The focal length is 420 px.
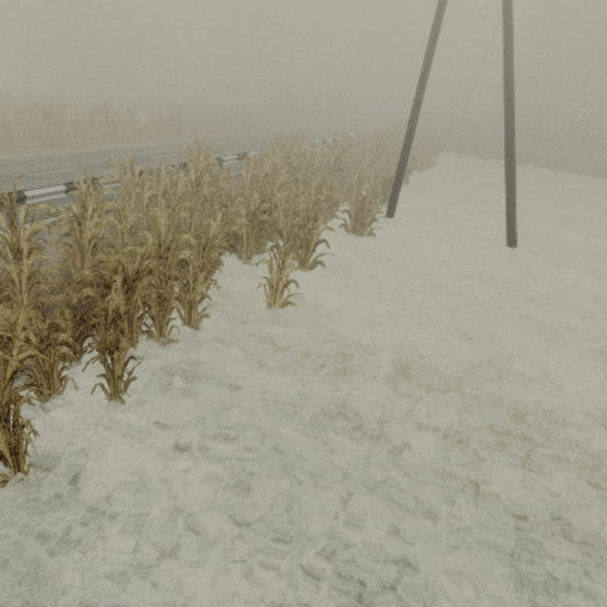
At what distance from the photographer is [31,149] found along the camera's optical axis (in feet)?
54.4

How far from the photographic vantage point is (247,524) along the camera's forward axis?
424cm

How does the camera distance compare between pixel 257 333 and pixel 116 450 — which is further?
pixel 257 333

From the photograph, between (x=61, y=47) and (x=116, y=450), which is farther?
(x=61, y=47)

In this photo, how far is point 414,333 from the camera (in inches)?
323

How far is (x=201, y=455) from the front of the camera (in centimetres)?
485

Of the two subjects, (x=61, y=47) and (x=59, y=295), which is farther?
(x=61, y=47)

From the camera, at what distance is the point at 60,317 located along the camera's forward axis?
580 cm

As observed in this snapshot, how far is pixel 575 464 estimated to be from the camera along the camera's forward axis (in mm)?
5823

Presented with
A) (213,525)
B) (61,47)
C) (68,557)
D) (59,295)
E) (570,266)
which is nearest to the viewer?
(68,557)

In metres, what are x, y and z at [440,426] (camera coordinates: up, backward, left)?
(-1.67, -6.04, -1.85)

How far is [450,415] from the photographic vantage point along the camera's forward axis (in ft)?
20.6

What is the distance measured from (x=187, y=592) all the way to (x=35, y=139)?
2085cm

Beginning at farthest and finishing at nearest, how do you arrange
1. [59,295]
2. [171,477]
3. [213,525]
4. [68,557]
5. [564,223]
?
[564,223]
[59,295]
[171,477]
[213,525]
[68,557]

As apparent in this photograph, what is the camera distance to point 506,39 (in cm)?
1114

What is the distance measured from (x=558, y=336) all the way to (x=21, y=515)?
31.1ft

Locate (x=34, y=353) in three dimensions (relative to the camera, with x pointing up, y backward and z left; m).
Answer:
(-0.52, -4.12, 2.81)
